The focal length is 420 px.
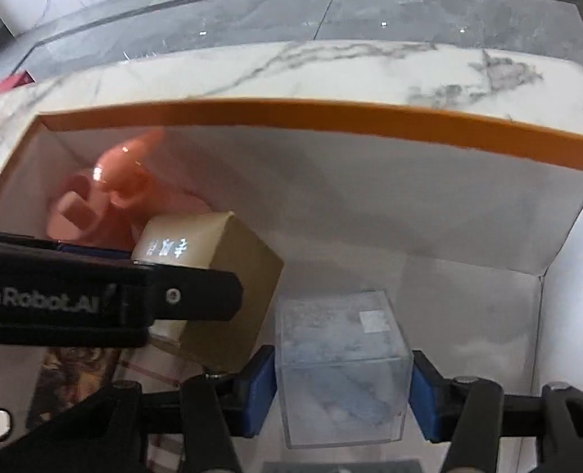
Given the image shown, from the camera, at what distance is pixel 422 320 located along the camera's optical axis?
0.21m

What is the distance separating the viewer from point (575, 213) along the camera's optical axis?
14.7 centimetres

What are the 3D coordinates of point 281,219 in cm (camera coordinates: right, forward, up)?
(-0.6, 23.8, 0.9)

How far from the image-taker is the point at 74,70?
1.35 metres

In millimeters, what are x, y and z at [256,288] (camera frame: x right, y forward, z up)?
(-15, 180, -22)

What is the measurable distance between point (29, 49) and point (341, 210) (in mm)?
2249

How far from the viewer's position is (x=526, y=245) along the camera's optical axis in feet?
0.60

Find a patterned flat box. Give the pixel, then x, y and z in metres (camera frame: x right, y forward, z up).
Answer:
[69, 375], at (-0.139, 0.225, -0.082)

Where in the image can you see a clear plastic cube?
[342,366]

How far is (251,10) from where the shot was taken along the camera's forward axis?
1.17m

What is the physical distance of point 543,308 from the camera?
188mm

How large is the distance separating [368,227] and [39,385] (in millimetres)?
229

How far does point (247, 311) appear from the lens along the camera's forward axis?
17.6cm

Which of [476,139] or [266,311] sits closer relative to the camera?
[476,139]

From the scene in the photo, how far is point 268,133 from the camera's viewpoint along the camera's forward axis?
0.17 m

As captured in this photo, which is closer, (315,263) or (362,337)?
(362,337)

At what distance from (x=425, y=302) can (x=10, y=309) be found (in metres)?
0.19

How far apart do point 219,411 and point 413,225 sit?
0.485ft

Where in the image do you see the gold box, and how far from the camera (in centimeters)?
[254, 268], 17.9 centimeters

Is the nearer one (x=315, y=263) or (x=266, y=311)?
(x=266, y=311)
